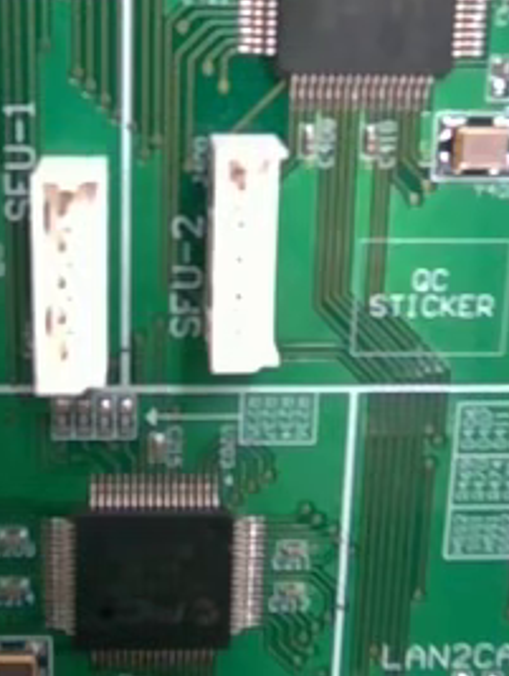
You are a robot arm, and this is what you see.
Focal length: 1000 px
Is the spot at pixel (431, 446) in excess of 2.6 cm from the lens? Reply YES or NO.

YES

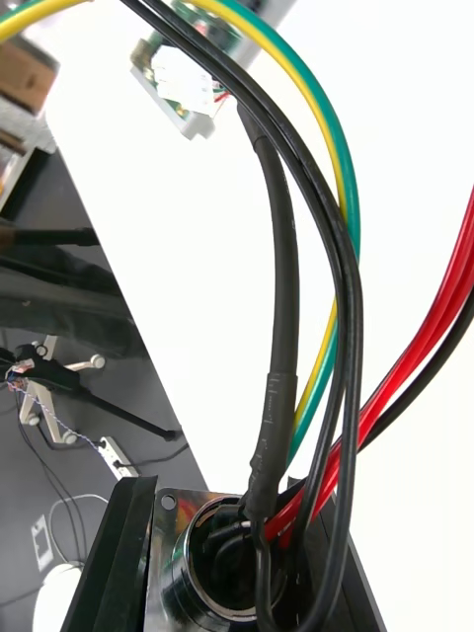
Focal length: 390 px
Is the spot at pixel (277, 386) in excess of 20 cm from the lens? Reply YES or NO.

NO

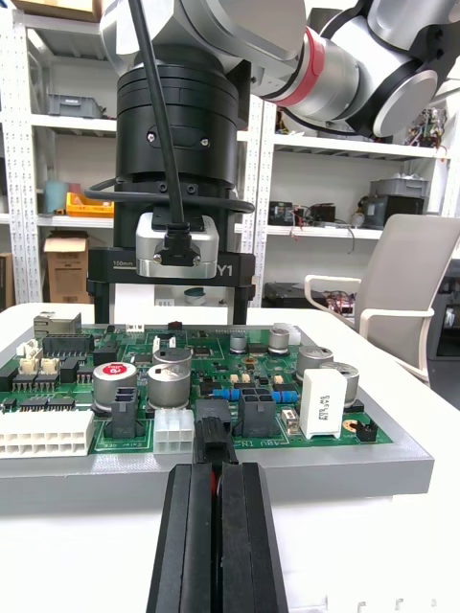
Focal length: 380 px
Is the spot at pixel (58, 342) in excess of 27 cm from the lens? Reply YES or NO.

NO

